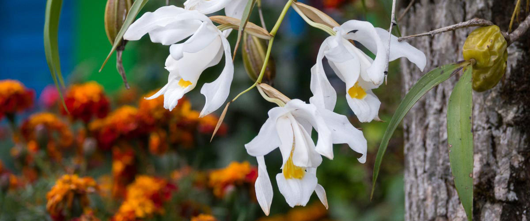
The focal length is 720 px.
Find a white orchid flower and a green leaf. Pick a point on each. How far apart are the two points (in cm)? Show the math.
White orchid flower: pixel (300, 150), depth: about 40.0 cm
Green leaf: pixel (409, 104), depth: about 41.8 cm
Offset in the image plane: about 7.0 cm
Depth offset = 41.8 - 40.0 = 1.8 cm
Total distance = sqrt(offset in the image plane^2 + depth offset^2) = sqrt(7.0^2 + 1.8^2) = 7.2 cm
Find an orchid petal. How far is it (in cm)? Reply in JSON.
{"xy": [166, 24], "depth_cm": 40.7}
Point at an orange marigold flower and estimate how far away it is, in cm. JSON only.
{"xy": [117, 126], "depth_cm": 76.7}
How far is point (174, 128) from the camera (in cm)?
77.7
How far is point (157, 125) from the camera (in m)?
0.763
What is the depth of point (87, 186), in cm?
64.9
